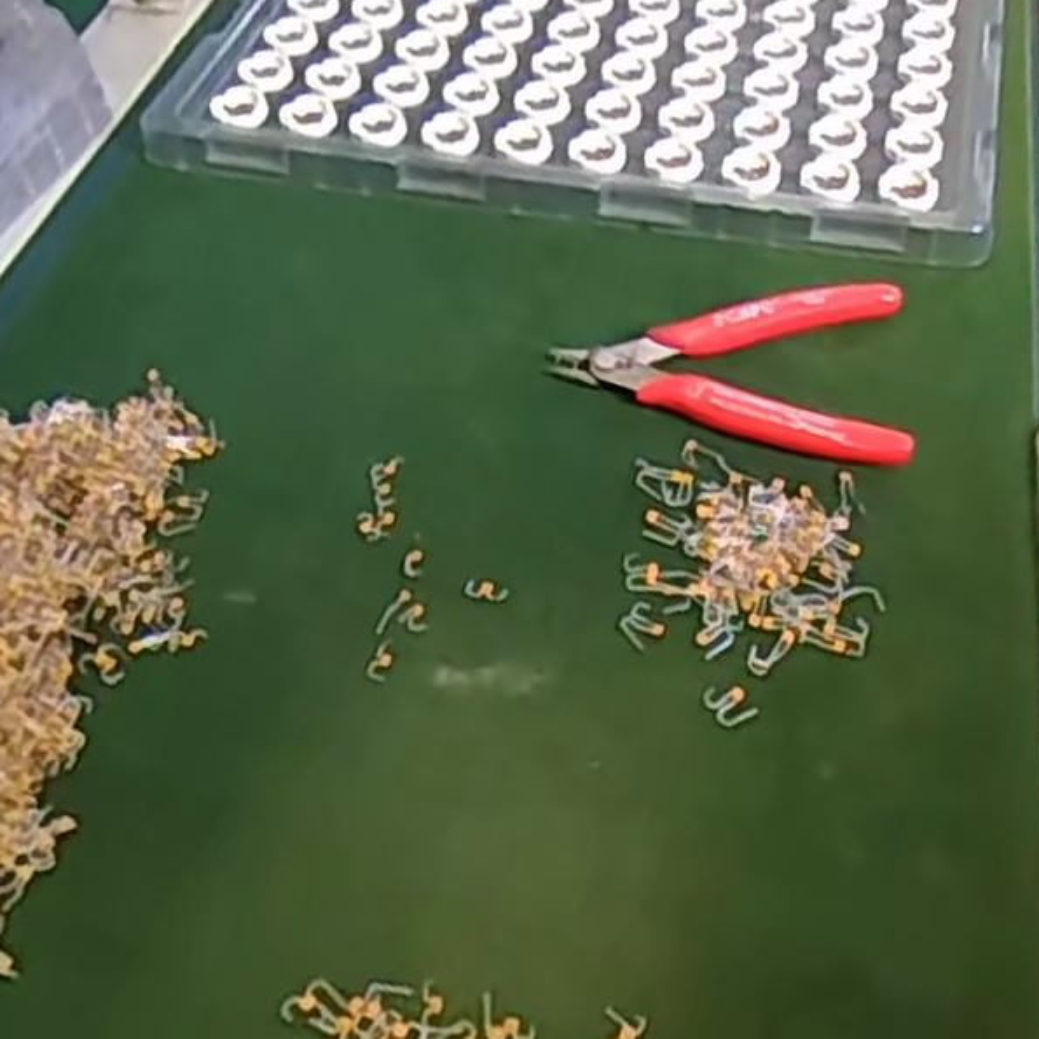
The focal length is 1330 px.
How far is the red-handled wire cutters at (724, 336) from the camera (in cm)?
46.4
